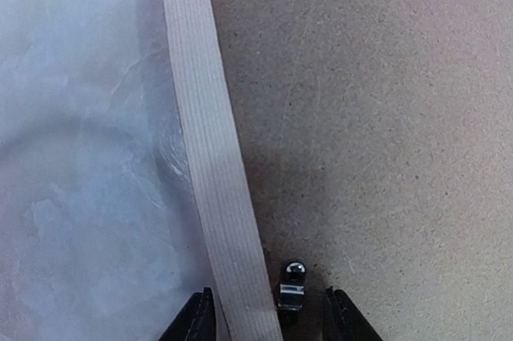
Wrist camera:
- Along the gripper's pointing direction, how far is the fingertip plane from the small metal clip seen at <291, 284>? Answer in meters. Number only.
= 0.009
